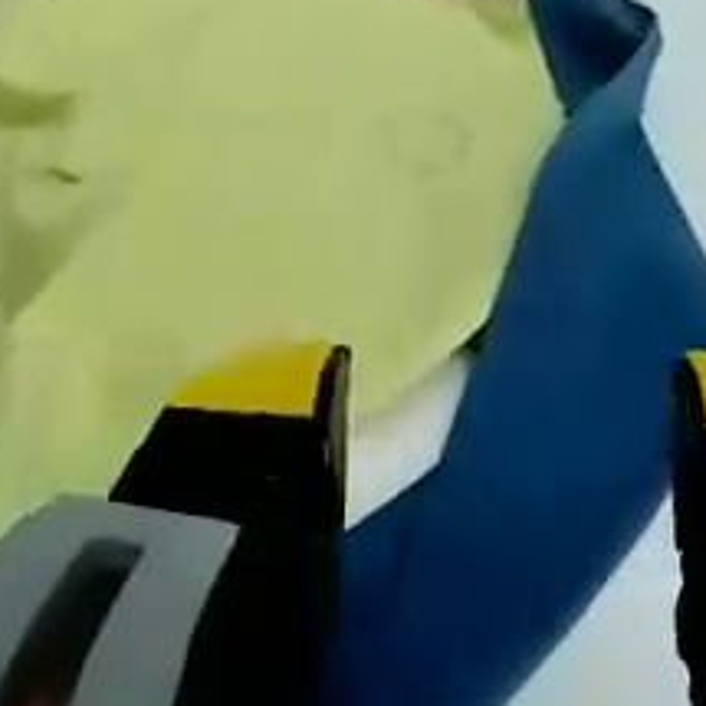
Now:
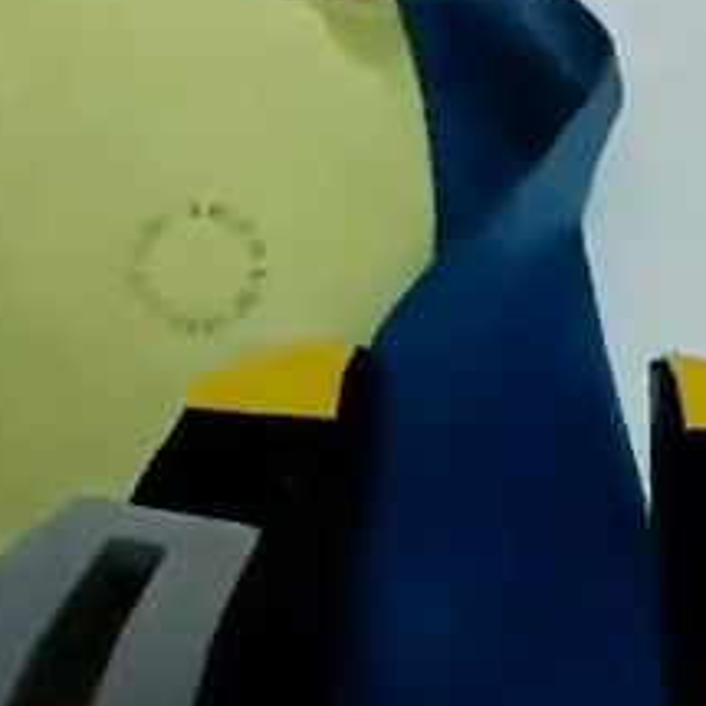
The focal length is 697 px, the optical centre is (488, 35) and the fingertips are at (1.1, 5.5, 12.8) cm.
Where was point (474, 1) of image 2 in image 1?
[578, 3]
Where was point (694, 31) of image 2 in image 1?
out of view
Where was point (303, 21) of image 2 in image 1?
[462, 17]
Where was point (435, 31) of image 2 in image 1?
[552, 22]
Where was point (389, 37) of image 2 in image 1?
[522, 26]
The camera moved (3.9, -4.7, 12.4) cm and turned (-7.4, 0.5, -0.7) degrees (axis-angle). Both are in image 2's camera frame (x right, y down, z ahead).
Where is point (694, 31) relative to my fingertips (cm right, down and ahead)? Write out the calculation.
In image 1: out of view, so can't triangulate
Depth by eye ~ 22.0 cm
Right of the camera ~ 6.7 cm
Down from the camera ~ -0.1 cm
Offset = (right, down, depth) - fingertips = (6.7, -0.1, 22.0) - (1.1, 5.5, 12.8) = (5.6, -5.6, 9.2) cm
Would closing now pinch that exact spot? no
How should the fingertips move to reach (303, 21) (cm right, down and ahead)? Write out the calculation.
In image 1: (462, 17)
Lens distortion: small
With the camera's turn undone = (462, 17) rotated by (7.4, -0.5, 0.7) degrees = (456, -74)
Parallax in x = 456 - 303 = 153 px
Pixels from centre = 456 - 488 = -32 px
Depth = (focal length * move right - pixels from centre * move ahead) / parallax = (697 * 3.9 - (-32) * 12.4) / 153 = (2718.3 - (-396.8)) / 153 = 3115.1 / 153 = 20.4 cm
Right of the camera ~ -5.6 cm
Down from the camera ~ -0.4 cm
Offset = (right, down, depth) - fingertips = (-5.6, -0.4, 20.4) - (1.1, 5.5, 12.8) = (-6.7, -5.9, 7.6) cm
Would closing now pinch that exact spot? no
